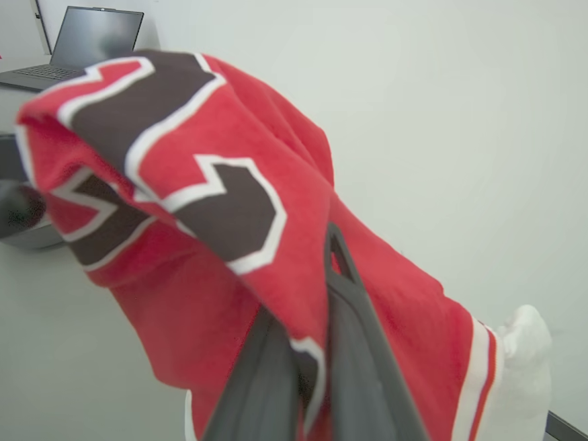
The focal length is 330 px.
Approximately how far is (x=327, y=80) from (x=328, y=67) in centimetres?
2.3

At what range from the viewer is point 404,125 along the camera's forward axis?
0.549 meters

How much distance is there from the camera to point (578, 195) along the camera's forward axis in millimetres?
396

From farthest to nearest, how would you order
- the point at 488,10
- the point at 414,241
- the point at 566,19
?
the point at 414,241, the point at 488,10, the point at 566,19

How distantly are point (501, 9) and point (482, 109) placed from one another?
0.119m

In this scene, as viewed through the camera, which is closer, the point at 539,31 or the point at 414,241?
the point at 539,31

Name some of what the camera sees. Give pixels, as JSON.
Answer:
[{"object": "laptop", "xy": [90, 38]}]

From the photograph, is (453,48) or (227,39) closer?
(453,48)

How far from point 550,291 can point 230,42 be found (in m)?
0.856

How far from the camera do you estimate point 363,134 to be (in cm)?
61.9

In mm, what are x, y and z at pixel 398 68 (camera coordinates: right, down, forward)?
(166, -242, 528)

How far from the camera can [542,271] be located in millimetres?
453

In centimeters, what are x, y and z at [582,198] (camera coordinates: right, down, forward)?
(35.2, -2.7, 39.4)

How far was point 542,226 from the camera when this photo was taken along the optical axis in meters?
0.438

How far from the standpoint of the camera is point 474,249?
52.2cm

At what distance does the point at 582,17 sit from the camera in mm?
342

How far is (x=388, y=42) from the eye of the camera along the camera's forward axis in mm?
527

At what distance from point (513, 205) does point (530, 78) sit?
0.543ft
